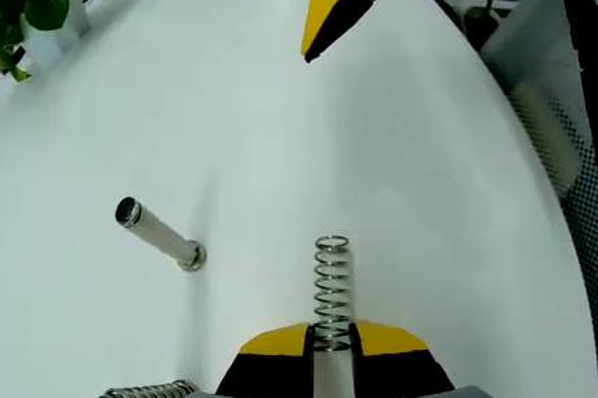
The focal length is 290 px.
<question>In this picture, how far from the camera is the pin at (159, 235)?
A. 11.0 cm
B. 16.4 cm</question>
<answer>A</answer>
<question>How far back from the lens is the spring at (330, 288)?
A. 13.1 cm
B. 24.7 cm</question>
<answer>A</answer>
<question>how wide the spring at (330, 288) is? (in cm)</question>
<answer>1.7 cm</answer>
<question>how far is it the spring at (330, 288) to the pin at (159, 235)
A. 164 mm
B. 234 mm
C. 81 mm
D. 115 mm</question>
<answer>C</answer>
